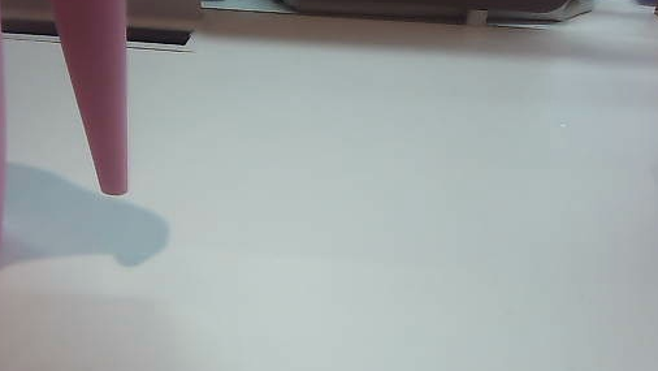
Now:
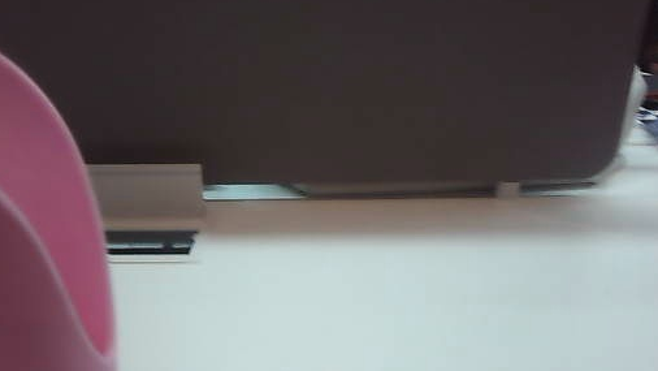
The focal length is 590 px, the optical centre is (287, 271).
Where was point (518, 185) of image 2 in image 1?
[486, 14]
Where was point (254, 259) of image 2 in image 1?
[240, 54]
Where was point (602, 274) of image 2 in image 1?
[531, 84]
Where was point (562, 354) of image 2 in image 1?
[472, 130]
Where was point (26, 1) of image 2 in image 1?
out of view
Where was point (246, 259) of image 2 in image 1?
[234, 54]
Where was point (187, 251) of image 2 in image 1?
[183, 43]
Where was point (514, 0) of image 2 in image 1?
out of view
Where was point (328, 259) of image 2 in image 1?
[304, 59]
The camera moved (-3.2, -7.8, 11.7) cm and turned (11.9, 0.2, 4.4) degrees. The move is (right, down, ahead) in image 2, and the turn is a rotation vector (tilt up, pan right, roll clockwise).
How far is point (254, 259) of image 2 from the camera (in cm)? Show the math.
In image 1: (240, 54)
Lens distortion: small
Corrected for the turn = (240, 54) rotated by (-11.9, -0.2, -4.4) degrees = (229, 189)
Parallax in y = 189 − 259 = -70 px
Pixels from centre = 189 − 271 = -82 px
Depth = (focal length × move down − pixels from centre × move ahead) / parallax = (590 × (-7.8) − (-82) × 11.7) / (-70) = (-4602 − (-959.4)) / (-70) = -3642.6 / (-70) = 52.0 cm
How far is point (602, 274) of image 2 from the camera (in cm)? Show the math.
In image 1: (531, 84)
Lens distortion: small
Corrected for the turn = (531, 84) rotated by (-11.9, -0.2, -4.4) degrees = (508, 195)
Parallax in x = 508 − 602 = -94 px
Pixels from centre = 508 − 287 = 221 px
Depth = (focal length × move right − pixels from centre × move ahead) / parallax = (590 × (-3.2) − 221 × 11.7) / (-94) = (-1888 − 2585.7) / (-94) = -4473.7 / (-94) = 47.6 cm
